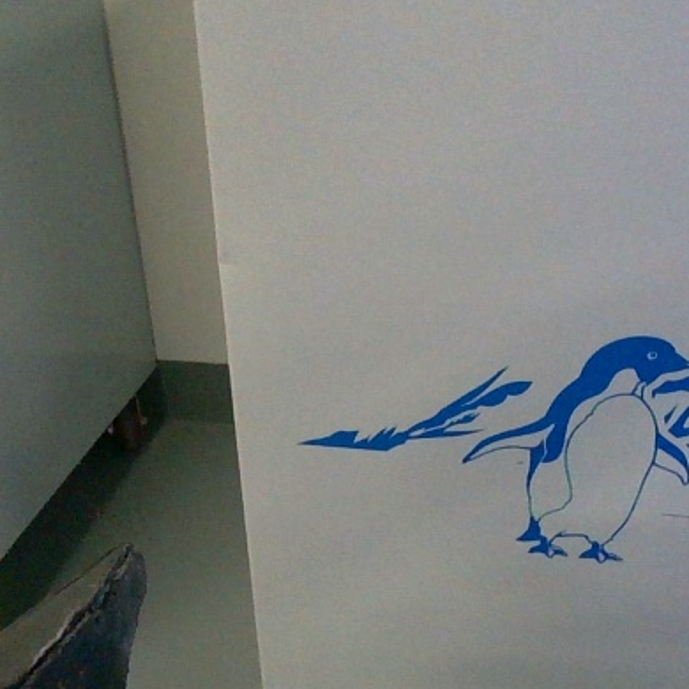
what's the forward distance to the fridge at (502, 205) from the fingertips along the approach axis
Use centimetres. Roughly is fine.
approximately 22 cm
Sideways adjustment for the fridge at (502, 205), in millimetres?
right 51 mm
